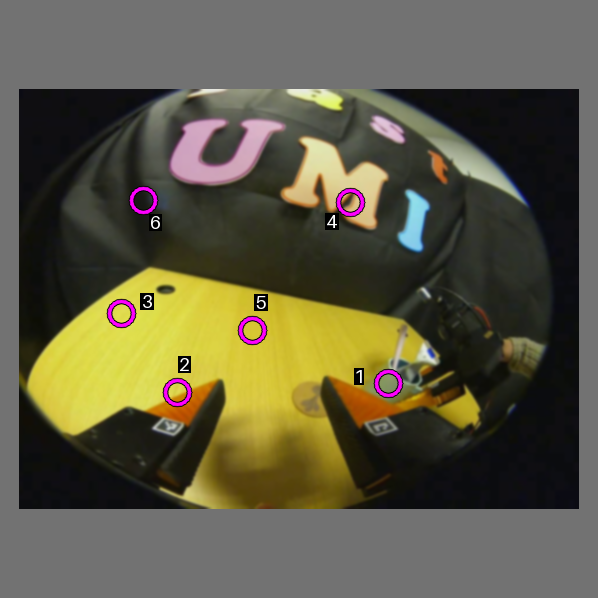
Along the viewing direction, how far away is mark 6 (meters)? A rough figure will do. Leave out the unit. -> 0.33
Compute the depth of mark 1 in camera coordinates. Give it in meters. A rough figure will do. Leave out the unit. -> 0.27
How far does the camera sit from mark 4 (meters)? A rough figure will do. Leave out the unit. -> 0.50
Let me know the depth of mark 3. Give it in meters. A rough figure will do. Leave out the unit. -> 0.26
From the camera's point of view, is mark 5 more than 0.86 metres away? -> no
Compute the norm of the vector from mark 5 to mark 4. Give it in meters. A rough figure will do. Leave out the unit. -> 0.51
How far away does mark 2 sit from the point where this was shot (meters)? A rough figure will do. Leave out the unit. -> 0.19
